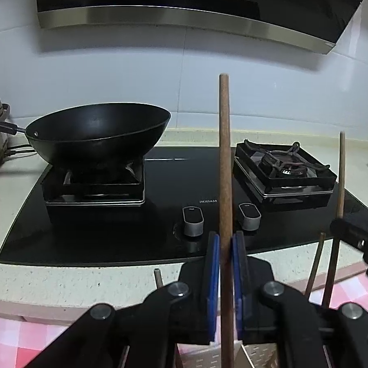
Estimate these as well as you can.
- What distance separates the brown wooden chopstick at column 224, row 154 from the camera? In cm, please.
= 13.5
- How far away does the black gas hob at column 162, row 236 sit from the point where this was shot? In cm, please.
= 41.7
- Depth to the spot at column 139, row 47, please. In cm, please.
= 67.4
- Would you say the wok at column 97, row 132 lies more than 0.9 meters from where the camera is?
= Nope
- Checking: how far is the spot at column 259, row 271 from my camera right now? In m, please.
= 0.090
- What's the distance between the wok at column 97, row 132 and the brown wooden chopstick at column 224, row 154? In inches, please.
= 20.9
